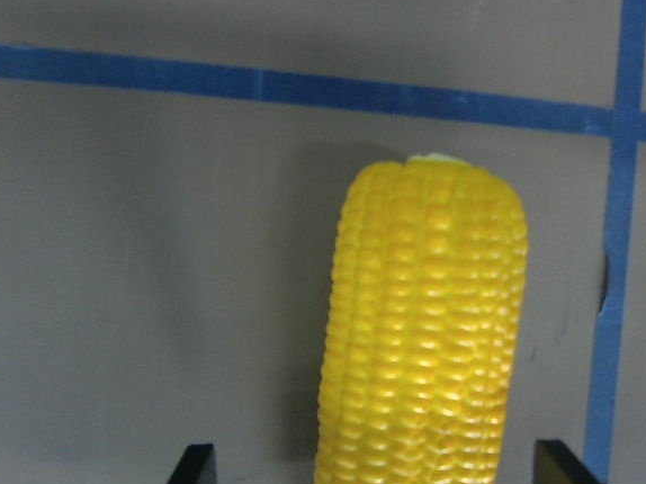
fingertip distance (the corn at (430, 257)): 7.3 cm
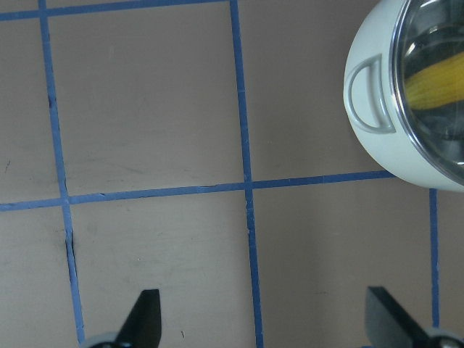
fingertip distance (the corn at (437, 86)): 30.3 cm
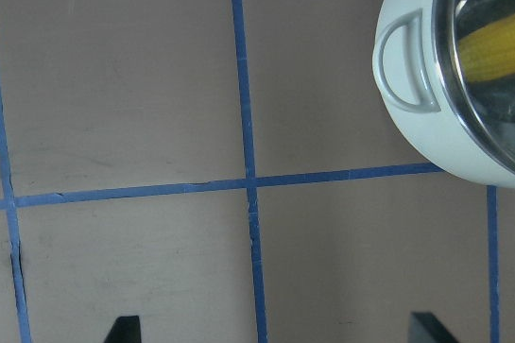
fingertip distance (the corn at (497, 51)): 30.2 cm
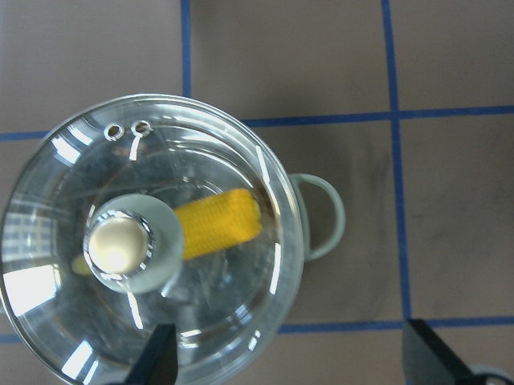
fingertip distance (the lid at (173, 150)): 23.8 cm
